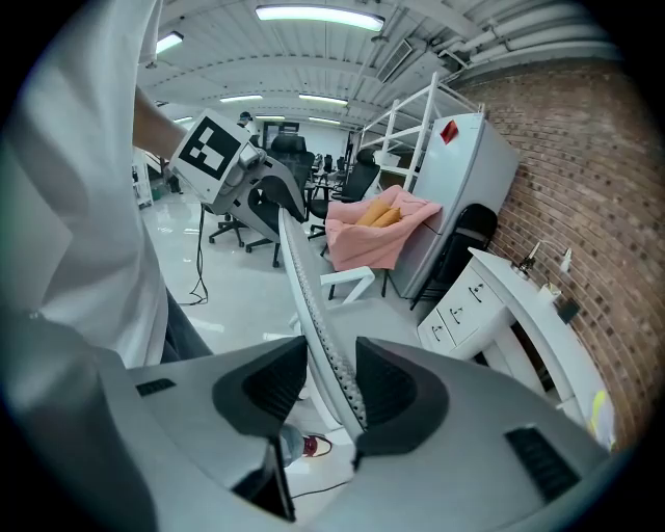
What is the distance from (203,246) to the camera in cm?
147.1

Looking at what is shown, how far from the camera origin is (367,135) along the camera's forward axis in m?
3.33

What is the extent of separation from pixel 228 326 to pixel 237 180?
3.560ft

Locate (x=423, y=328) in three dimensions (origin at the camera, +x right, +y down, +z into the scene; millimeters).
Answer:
(680, 513, 1036)

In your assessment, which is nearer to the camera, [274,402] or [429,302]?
[274,402]

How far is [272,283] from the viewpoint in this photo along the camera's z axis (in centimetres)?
128.2

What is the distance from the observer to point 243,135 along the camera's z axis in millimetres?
135

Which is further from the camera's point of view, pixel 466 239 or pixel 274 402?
pixel 466 239

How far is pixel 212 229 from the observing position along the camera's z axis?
5.841 ft

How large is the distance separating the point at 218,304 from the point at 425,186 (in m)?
1.86

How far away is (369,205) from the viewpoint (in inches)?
54.77

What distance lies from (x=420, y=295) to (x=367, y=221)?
768 millimetres

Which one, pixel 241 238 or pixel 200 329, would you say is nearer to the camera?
pixel 200 329

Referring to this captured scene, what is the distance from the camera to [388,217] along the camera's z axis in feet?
3.75

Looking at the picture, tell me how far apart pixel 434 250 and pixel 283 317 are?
3.953ft

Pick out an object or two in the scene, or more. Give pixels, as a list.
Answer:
- counter (521, 302)

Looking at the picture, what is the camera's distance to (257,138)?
4.446ft

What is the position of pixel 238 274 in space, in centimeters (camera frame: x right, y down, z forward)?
(-83.7, 12.5, 127.2)
